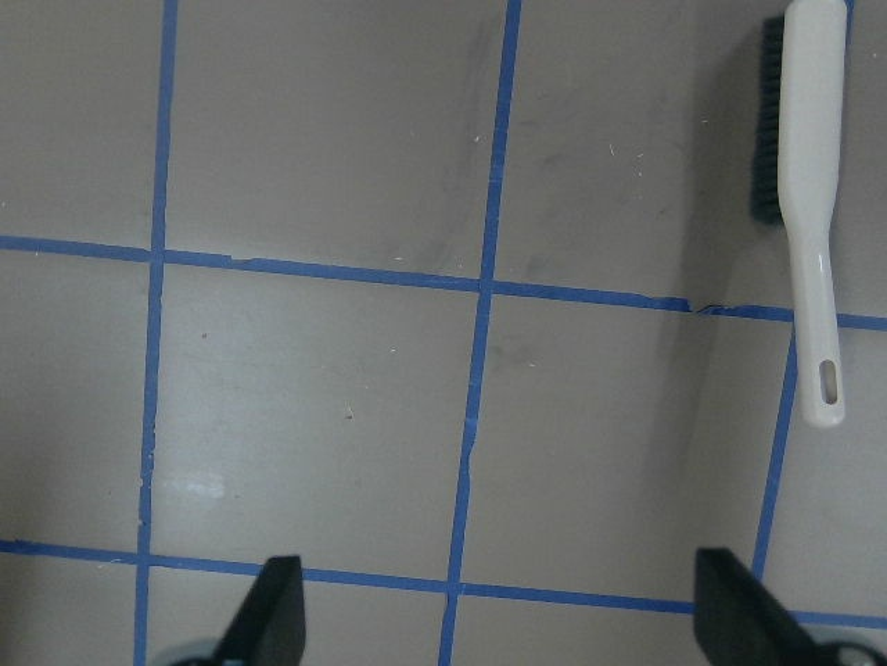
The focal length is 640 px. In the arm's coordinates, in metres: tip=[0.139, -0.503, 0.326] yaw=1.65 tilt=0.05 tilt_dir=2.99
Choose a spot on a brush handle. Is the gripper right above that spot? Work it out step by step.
Brush handle: pixel (821, 380)
Spot straight below the gripper: (461, 386)
Error right in the image ≈ 0.224 m
Error up in the image ≈ 0.011 m
Image right, in the arm's axes = (cos(yaw), sin(yaw)) = (cos(1.65), sin(1.65)) = (-0.079, 0.997)
Image up, in the arm's axes = (-sin(yaw), cos(yaw)) = (-0.997, -0.079)
Move = error right * image right + error up * image up = 0.224 * (-0.079, 0.997) + 0.011 * (-0.997, -0.079) = (-0.029, 0.222) m
Target = tip + move = (0.139, -0.503) + (-0.029, 0.222) = (0.110, -0.281) m
Length of the move = sqrt((-0.029)^2 + 0.222^2) = 0.224 m
Lined up (within 0.02 m)? 0.224 >= 0.02, so no
